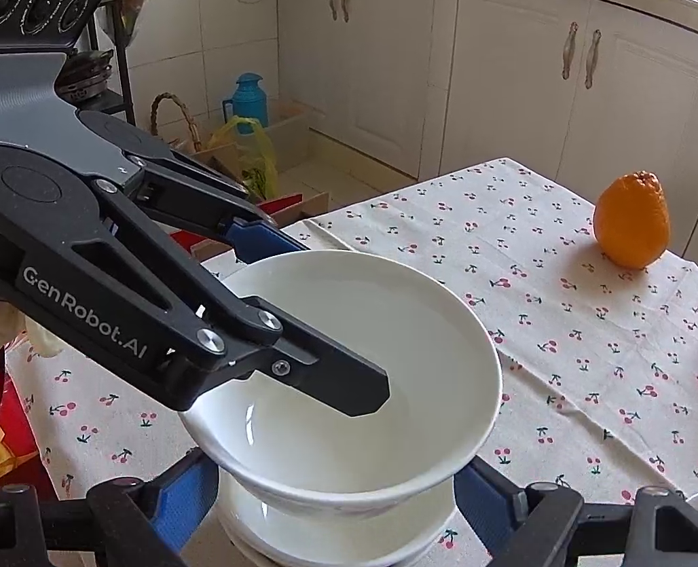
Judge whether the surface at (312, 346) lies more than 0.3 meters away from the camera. No.
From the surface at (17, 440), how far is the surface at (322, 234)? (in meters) Roughly 0.367 meters.
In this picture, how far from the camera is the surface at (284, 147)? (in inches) Roughly 70.5 inches.
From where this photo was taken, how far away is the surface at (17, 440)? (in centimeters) Roughly 40.9 centimeters.
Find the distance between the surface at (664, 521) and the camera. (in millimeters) Roughly 72 millimeters.
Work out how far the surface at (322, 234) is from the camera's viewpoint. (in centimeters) Roughly 45.8 centimeters.
